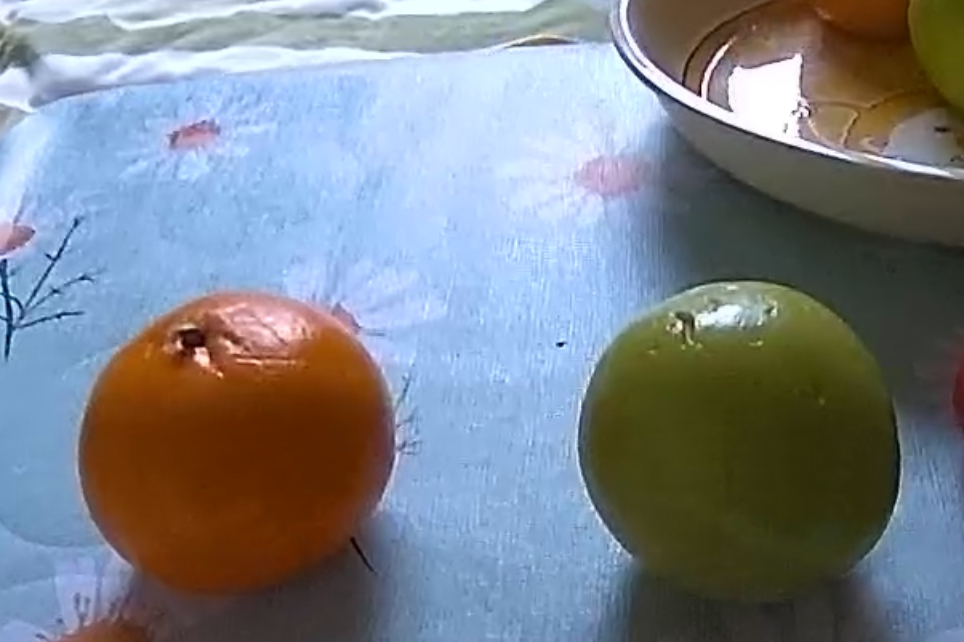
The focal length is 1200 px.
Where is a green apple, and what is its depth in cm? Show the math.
Location: (737, 415)
Endpoints: (667, 299), (811, 587)
Apparent span = √((811 - 667)² + (587 - 299)²) = 322 px
Physical span ≈ 5.3 cm
Depth = focal length × physical span / apparent span = 1200 × 5.3 / 322 = 19.8 cm
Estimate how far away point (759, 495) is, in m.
0.185
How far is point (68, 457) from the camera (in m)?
0.265
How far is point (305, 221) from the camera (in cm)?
32.6
